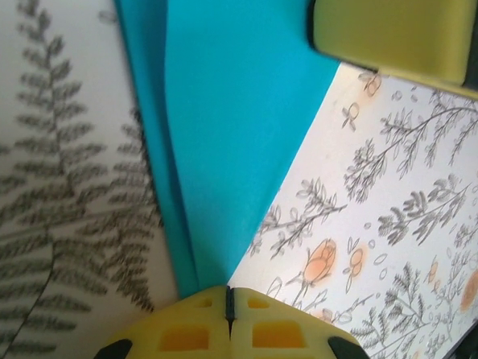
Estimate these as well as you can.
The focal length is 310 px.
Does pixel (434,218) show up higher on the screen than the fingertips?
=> yes
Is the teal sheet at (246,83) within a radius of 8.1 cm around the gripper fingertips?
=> yes
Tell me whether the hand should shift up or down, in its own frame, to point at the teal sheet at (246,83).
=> up
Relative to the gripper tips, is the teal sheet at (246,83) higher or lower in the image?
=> higher
